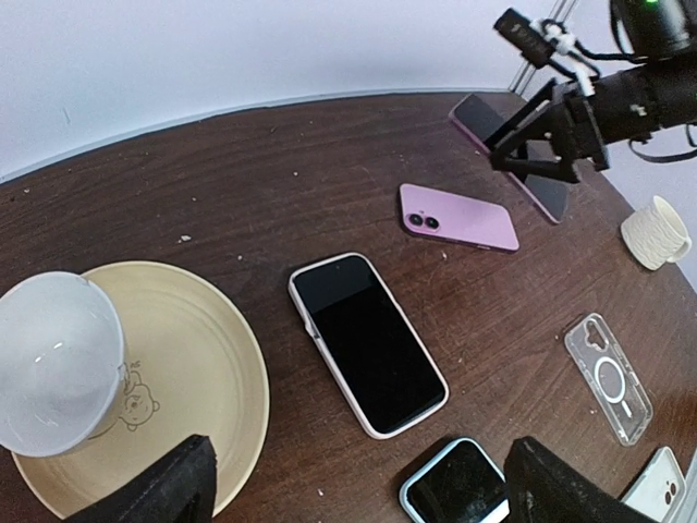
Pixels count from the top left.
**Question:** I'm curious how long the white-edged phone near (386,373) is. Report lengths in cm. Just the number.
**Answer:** 15.2

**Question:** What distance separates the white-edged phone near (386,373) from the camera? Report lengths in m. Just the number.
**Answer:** 0.272

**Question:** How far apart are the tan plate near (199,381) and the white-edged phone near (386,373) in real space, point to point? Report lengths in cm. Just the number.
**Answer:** 13.8

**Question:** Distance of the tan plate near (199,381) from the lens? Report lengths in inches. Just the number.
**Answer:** 9.3

